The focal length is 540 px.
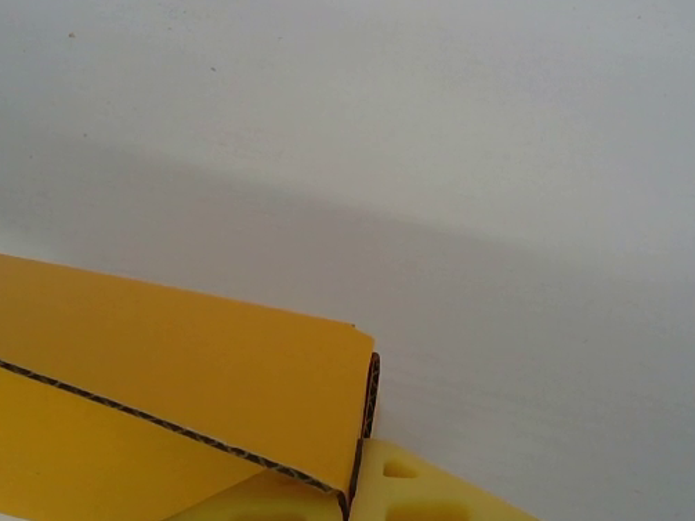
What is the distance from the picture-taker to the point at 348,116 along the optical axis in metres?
0.244

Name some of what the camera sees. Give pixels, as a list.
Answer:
- paper box (174,360)

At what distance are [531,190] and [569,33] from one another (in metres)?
0.086

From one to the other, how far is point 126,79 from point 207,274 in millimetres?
113

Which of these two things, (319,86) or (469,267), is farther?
(319,86)

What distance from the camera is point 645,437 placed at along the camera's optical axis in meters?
0.188

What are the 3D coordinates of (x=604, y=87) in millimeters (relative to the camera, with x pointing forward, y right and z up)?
(243, 115, 77)

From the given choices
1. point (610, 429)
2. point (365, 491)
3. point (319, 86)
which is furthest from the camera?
point (319, 86)

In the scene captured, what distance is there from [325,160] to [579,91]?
4.64 inches

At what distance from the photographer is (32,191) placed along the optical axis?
0.239 m

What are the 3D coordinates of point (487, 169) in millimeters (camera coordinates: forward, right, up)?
(231, 59, 39)

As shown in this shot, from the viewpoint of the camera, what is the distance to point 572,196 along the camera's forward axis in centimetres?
22.4

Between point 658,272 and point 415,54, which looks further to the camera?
point 415,54

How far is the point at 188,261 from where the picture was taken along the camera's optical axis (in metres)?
0.222

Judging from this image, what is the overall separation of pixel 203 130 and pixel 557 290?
16.7 cm

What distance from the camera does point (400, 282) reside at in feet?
0.702

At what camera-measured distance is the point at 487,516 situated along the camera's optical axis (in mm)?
68

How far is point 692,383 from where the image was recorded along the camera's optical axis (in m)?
0.194
